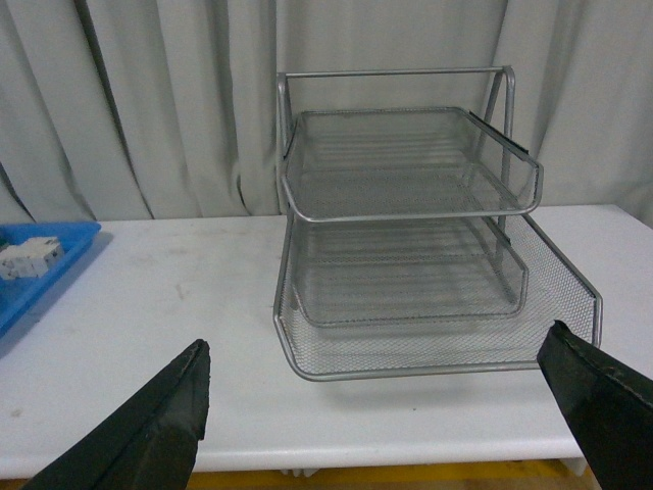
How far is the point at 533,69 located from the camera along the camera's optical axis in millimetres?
613

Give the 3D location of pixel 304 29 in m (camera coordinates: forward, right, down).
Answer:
(0.580, -0.032, -0.317)

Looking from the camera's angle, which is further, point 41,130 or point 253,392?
point 41,130

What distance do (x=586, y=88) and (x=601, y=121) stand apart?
0.232ft

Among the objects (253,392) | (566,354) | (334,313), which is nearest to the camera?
(566,354)

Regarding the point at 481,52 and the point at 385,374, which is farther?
the point at 481,52

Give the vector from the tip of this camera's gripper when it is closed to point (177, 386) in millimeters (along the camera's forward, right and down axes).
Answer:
(-20, -38, 5)

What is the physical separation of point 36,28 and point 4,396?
1.573 ft

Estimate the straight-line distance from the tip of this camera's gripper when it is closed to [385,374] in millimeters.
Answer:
215

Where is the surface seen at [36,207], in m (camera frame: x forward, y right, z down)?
(0.727, -0.526, -0.076)

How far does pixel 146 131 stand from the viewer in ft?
2.127

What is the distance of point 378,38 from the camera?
0.590 meters

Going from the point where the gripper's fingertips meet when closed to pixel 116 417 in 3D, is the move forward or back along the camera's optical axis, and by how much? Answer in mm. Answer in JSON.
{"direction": "back", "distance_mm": 28}

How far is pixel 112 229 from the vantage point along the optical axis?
724mm

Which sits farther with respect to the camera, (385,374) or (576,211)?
(576,211)

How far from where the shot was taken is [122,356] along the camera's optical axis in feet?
1.515

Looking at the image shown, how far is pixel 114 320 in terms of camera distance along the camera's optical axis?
518mm

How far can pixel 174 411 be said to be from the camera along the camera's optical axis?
0.261ft

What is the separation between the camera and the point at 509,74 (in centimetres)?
49.2

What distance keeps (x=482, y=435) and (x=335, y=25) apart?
550mm

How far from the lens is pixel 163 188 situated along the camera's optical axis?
0.708 metres

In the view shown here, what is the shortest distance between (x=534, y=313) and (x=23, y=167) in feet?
2.623

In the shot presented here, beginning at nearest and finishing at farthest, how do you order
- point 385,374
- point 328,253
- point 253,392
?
point 385,374 < point 253,392 < point 328,253

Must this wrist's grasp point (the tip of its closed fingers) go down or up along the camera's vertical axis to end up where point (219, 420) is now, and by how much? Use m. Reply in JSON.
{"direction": "down", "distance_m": 0.140}

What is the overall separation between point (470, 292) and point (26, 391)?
53.1cm

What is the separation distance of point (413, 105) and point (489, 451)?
501 mm

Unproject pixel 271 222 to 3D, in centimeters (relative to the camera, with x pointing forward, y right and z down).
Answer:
(73.1, -9.9, -5.0)
